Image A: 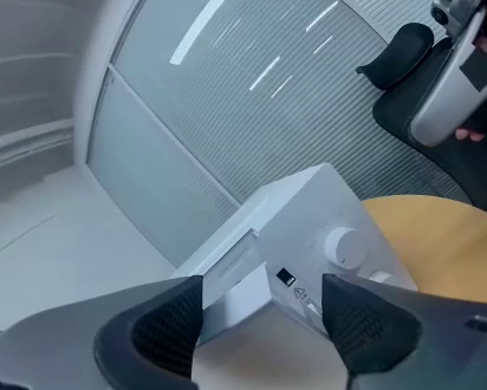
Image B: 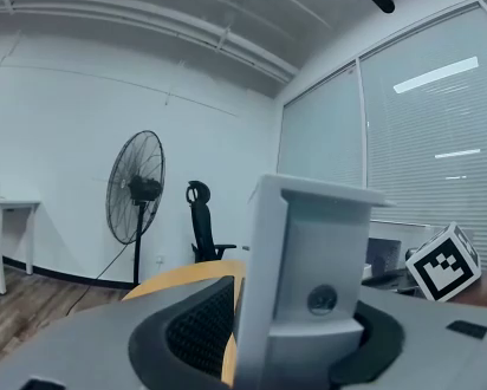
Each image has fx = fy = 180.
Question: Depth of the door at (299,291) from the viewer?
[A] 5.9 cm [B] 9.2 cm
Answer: A

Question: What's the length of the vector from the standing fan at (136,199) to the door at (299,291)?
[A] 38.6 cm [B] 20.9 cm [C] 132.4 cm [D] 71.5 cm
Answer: C

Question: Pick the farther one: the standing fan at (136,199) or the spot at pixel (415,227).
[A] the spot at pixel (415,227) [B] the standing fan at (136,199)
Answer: B

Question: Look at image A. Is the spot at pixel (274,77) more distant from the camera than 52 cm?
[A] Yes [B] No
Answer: A

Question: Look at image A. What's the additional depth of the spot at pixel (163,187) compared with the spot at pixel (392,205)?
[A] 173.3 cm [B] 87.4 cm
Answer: B

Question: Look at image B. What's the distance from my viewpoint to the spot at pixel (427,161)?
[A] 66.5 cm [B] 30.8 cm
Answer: A

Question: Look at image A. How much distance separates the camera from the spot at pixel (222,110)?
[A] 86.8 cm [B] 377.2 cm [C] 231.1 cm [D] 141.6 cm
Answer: A

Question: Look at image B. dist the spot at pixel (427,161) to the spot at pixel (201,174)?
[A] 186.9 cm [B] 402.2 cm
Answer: A

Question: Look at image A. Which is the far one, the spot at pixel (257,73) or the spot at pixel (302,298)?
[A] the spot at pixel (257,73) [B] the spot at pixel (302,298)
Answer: A

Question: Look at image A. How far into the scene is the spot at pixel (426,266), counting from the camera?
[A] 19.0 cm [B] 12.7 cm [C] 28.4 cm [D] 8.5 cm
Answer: A

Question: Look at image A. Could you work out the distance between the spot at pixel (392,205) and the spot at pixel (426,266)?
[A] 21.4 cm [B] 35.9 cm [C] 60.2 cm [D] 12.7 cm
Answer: A

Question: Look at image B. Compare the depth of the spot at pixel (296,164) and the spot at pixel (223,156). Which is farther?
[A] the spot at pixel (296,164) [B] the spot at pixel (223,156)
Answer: B

